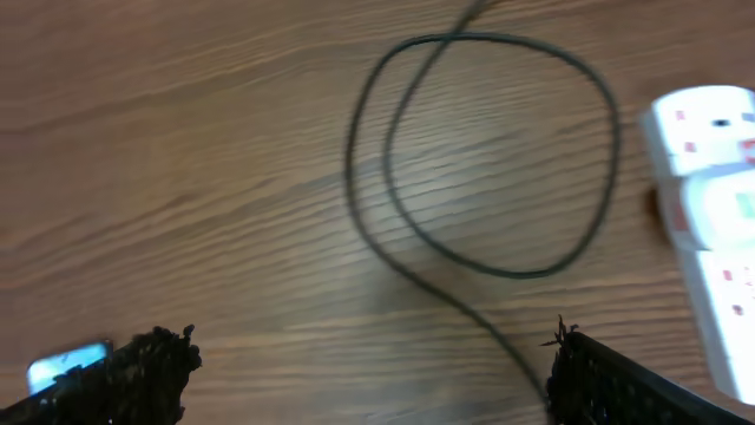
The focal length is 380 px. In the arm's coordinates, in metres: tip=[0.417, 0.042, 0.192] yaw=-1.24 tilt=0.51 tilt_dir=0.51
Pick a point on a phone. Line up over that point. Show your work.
Phone: pixel (51, 366)
Going straight down, the gripper lands at: (400, 275)
Error right in the picture ≈ -0.286 m
Error up in the picture ≈ -0.079 m
Picture right, in the arm's axes = (cos(yaw), sin(yaw)) = (cos(-1.24), sin(-1.24)) = (0.325, -0.946)
Picture up, in the arm's axes = (-sin(yaw), cos(yaw)) = (0.946, 0.325)
Move = error right * picture right + error up * picture up = -0.286 * (0.325, -0.946) + (-0.079) * (0.946, 0.325) = (-0.168, 0.245) m
New position = tip + move = (0.417, 0.042) + (-0.168, 0.245) = (0.249, 0.287) m
Distance to move = sqrt((-0.168)^2 + 0.245^2) = 0.297 m
Lined up before the move (within 0.02 m)? 0.297 >= 0.02, so no
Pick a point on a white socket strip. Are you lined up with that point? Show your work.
White socket strip: pixel (698, 122)
Going straight down, the gripper lands at: (400, 275)
Error right in the picture ≈ 0.197 m
Error up in the picture ≈ 0.106 m
Picture right, in the arm's axes = (cos(yaw), sin(yaw)) = (cos(-1.24), sin(-1.24)) = (0.325, -0.946)
Picture up, in the arm's axes = (-sin(yaw), cos(yaw)) = (0.946, 0.325)
Move = error right * picture right + error up * picture up = 0.197 * (0.325, -0.946) + 0.106 * (0.946, 0.325) = (0.164, -0.152) m
New position = tip + move = (0.417, 0.042) + (0.164, -0.152) = (0.581, -0.110) m
Distance to move = sqrt(0.164^2 + (-0.152)^2) = 0.224 m
Lined up (within 0.02 m)? 0.224 >= 0.02, so no
